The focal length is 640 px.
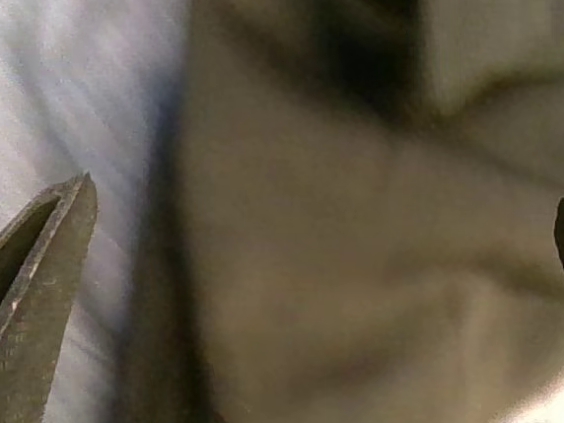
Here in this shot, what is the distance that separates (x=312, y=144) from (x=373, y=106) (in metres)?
0.030

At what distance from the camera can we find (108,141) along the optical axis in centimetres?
23.9

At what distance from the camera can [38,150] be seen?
0.221 metres

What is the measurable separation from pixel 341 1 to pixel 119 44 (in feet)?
0.288

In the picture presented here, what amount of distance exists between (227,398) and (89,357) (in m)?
0.054

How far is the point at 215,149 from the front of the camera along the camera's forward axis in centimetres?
23.8

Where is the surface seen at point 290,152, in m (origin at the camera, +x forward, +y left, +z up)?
(0.244, -0.003, 0.022)

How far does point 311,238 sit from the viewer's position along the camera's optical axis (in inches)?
9.32

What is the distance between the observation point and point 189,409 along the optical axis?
0.768ft

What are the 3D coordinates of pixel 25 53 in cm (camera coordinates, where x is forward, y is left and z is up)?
(21.5, 8.6, 5.3)

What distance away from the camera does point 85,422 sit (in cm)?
23.3

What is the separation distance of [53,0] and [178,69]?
0.054 meters

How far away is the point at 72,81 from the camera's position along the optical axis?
8.99 inches

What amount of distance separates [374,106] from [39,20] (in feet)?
0.415

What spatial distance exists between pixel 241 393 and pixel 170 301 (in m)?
0.042

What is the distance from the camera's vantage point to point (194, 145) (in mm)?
236

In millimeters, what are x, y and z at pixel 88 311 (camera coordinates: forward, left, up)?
(235, 71, -37)

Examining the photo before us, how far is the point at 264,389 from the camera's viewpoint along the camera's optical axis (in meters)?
0.229
